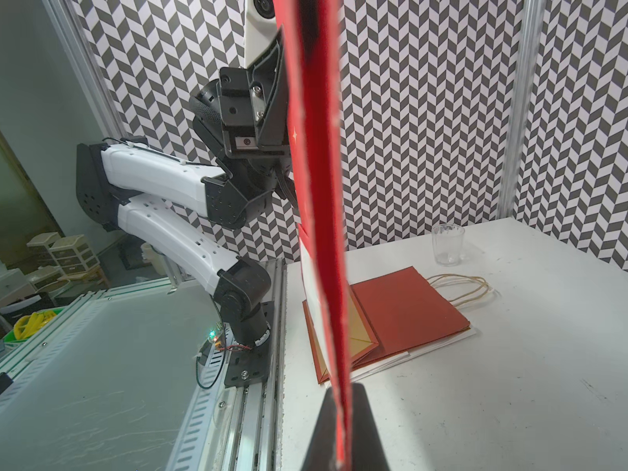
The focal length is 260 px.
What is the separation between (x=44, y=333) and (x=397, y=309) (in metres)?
0.783

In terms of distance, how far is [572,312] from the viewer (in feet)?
1.423

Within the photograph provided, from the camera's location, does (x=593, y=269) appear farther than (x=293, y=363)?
Yes

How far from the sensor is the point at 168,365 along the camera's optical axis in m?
0.472

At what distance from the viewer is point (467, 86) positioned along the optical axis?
27.17 inches

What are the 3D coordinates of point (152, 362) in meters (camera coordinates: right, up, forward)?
(-0.293, -0.217, 0.486)

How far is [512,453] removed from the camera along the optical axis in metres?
0.277

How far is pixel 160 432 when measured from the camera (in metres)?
0.368

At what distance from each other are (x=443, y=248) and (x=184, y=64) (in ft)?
2.304

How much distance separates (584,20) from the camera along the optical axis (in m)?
0.520

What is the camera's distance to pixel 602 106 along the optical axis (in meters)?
0.504

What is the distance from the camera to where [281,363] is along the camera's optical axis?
1.423ft

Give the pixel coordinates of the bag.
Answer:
(315, 163)

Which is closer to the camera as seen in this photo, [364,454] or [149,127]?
[364,454]

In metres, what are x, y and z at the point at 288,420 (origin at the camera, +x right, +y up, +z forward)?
(-0.034, -0.236, 0.351)

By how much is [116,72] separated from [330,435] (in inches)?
30.61

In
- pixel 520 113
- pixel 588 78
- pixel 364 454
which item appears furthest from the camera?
pixel 520 113

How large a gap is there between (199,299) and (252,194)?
39.2 centimetres
